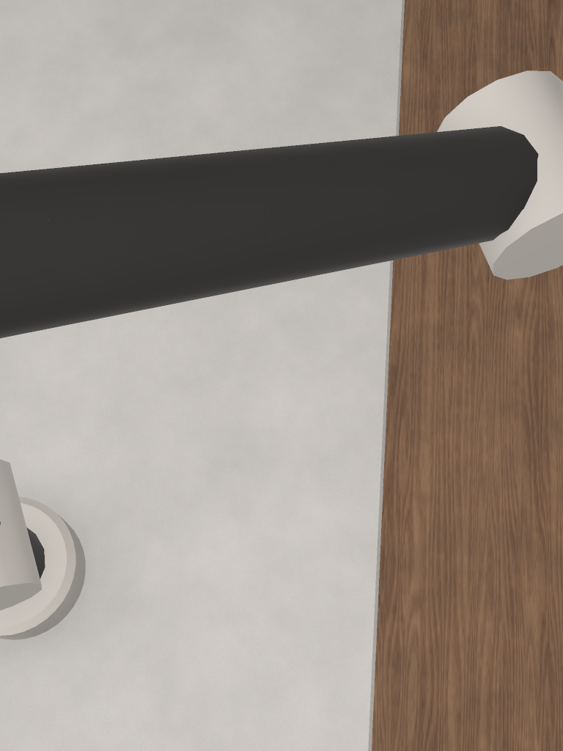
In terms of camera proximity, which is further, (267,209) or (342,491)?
(342,491)

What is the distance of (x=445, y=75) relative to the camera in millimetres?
1651

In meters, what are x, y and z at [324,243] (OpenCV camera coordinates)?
(0.013, -0.041, 0.303)

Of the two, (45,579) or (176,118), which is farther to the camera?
(176,118)

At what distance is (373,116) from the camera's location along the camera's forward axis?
64.7 centimetres

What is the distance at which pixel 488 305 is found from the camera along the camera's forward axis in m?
1.51

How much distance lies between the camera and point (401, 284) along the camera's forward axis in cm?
152.1

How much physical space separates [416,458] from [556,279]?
0.37 metres

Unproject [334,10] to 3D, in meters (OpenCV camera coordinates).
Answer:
(0.037, -0.253, 0.676)

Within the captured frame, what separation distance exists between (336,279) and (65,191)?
1.202ft

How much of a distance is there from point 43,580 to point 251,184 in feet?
0.99

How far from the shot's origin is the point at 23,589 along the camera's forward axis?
1.455 feet

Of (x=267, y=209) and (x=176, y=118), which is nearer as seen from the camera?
(x=267, y=209)

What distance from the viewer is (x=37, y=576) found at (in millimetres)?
445

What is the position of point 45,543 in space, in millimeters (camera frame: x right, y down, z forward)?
(-125, 89, 518)

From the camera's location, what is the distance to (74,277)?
0.25 meters

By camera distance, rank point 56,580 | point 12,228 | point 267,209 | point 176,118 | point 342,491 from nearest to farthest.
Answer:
point 12,228, point 267,209, point 56,580, point 342,491, point 176,118

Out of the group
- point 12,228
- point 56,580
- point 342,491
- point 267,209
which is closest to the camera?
point 12,228

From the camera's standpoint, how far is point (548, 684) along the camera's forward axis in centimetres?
132.1

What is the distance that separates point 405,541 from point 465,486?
12.0cm

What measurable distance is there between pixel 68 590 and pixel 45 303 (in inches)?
11.76

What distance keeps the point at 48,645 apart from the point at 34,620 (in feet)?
0.12

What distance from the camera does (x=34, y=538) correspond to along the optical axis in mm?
503
